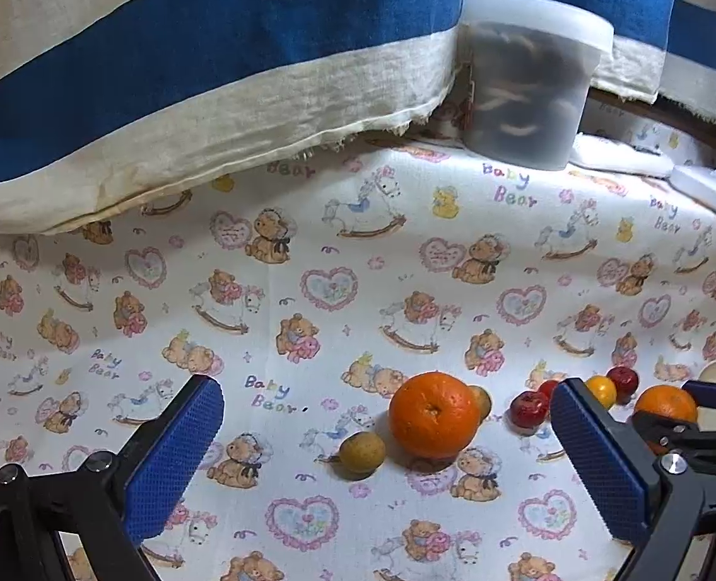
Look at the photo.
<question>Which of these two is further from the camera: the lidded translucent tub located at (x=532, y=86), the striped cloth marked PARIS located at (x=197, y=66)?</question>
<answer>lidded translucent tub</answer>
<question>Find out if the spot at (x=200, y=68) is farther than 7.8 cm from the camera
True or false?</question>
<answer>true</answer>
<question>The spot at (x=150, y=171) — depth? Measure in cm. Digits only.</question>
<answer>16.8</answer>
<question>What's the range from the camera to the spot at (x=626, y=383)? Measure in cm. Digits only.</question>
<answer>23.2</answer>
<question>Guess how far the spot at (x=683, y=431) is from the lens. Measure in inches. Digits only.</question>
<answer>5.6</answer>
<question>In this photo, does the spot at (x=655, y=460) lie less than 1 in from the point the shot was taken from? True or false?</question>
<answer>false</answer>
